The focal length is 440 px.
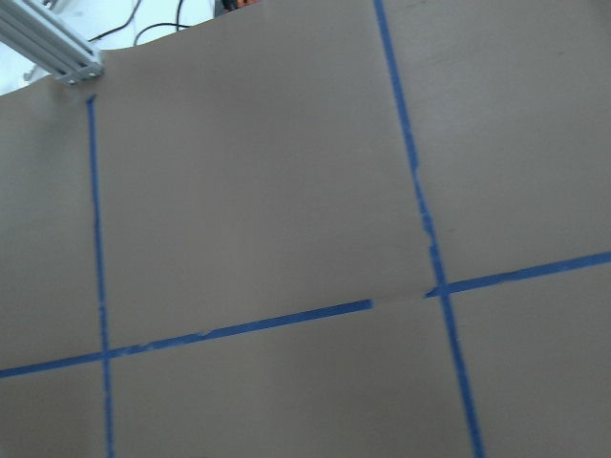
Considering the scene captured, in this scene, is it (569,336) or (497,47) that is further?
(497,47)

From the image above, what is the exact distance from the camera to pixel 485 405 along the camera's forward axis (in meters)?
0.415

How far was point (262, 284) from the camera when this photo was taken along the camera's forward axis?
49.6 centimetres

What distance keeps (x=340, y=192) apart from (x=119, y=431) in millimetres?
372

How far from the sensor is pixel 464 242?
17.65 inches

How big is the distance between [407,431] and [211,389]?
8.34 inches

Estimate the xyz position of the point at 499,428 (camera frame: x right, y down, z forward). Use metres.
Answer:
(0.179, 0.186, 0.408)

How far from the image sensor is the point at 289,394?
0.464m

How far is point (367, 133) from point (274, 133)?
0.365ft

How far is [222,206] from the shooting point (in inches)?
20.79

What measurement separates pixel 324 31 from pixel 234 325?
0.367 metres

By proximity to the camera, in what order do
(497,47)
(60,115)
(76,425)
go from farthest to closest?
1. (60,115)
2. (76,425)
3. (497,47)

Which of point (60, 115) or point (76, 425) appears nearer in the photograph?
point (76, 425)

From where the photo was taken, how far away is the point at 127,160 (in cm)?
57.7

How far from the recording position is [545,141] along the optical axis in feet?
1.463

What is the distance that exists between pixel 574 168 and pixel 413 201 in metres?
0.157

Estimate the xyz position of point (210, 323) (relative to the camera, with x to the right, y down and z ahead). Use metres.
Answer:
(-0.110, 0.110, 0.503)

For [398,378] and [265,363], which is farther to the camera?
[265,363]

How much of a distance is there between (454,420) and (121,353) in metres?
0.377

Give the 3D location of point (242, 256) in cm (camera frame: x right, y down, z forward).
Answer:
(-7.5, 3.3, 50.9)

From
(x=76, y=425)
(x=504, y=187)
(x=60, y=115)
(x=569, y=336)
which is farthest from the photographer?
(x=60, y=115)

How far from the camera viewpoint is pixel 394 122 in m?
0.492

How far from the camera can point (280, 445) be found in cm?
45.6
